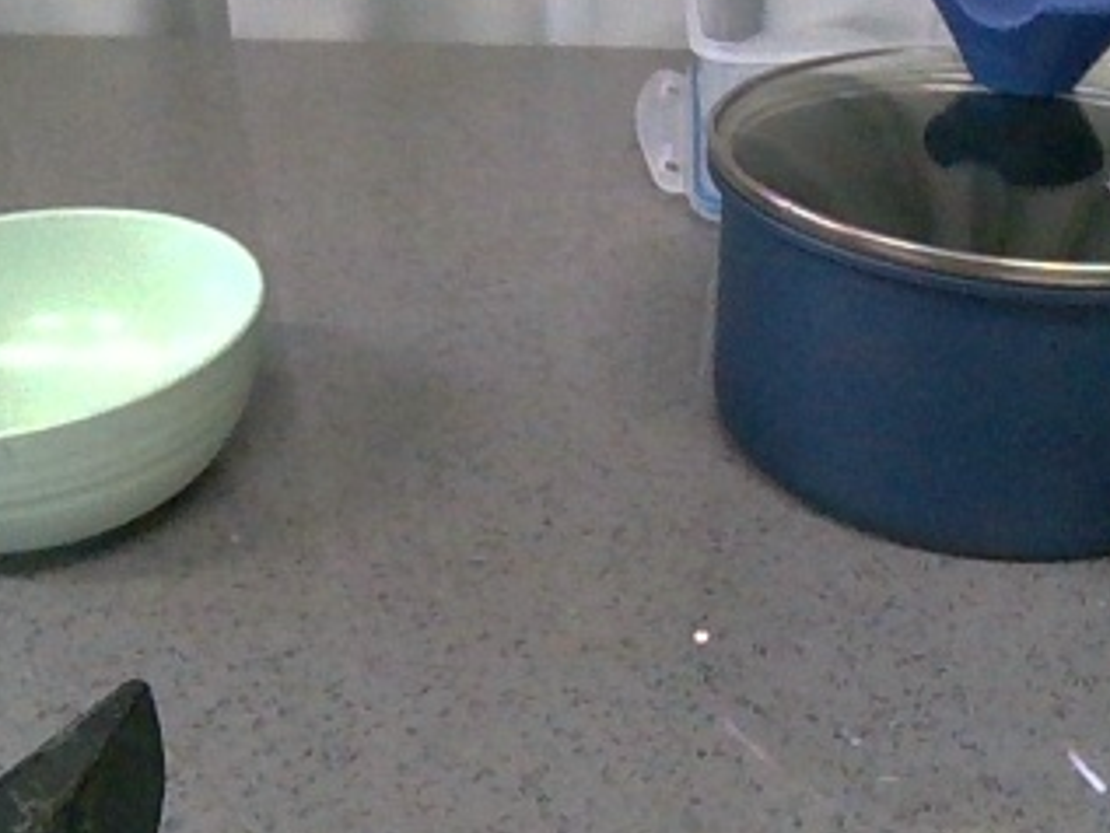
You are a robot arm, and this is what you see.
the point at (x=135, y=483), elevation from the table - 1.1 inches.
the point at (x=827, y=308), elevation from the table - 2.6 inches.
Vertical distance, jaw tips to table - 6.2 inches.
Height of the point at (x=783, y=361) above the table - 1.7 inches.
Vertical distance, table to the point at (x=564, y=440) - 0.0 inches.
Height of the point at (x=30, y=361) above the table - 0.7 inches.
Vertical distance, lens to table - 9.0 inches.
